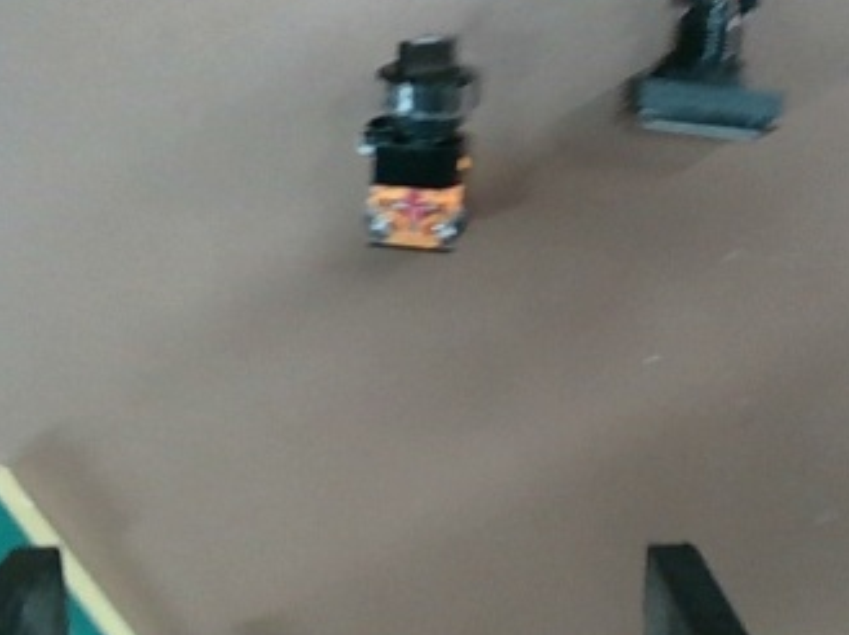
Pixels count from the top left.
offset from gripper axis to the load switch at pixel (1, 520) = left: 16.8 cm, down: 10.5 cm
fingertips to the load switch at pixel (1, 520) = 32.7 cm
